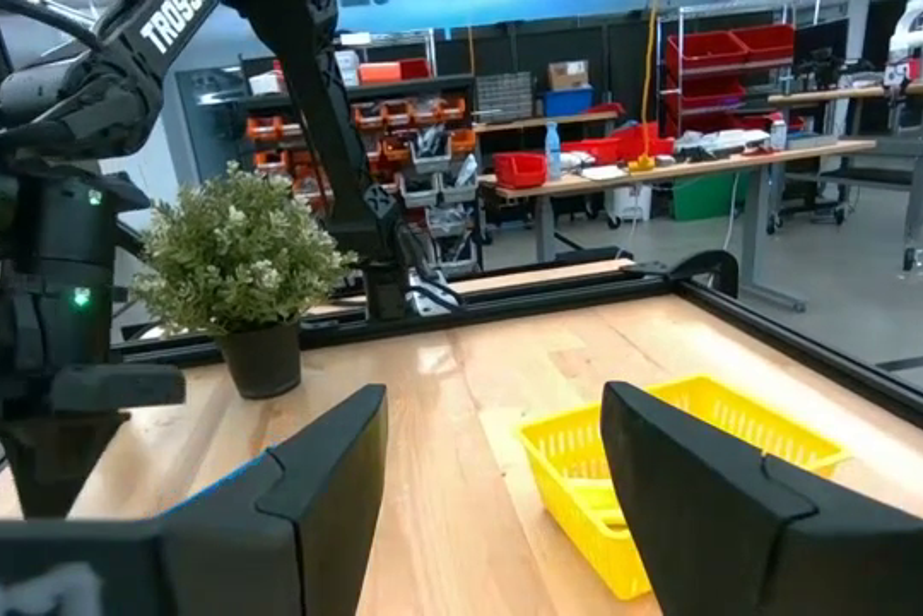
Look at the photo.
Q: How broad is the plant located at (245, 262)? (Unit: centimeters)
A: Roughly 16.3 centimeters
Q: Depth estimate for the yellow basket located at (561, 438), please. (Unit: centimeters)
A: Roughly 36.0 centimeters
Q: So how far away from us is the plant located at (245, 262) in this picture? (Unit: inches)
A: Roughly 19.1 inches
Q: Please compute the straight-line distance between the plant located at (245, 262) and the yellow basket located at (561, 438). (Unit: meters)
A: Roughly 0.308 meters
